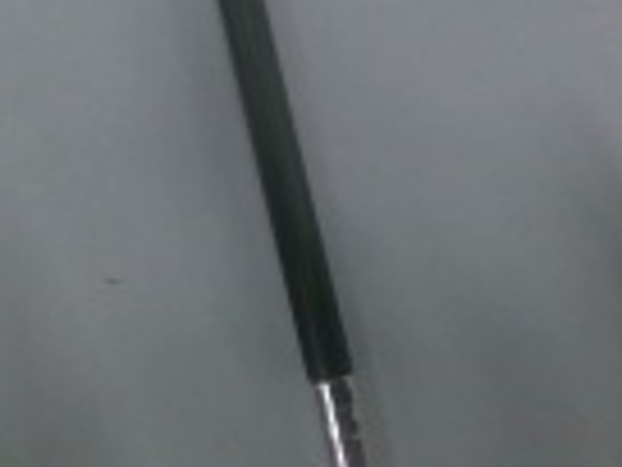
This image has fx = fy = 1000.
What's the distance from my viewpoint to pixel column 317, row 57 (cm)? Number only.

12.9

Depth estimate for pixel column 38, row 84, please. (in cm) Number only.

13.1

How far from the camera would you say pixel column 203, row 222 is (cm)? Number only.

13.2

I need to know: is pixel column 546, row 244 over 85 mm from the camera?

Yes

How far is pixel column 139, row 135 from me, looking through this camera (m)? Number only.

0.131

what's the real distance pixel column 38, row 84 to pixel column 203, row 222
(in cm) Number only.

2.9

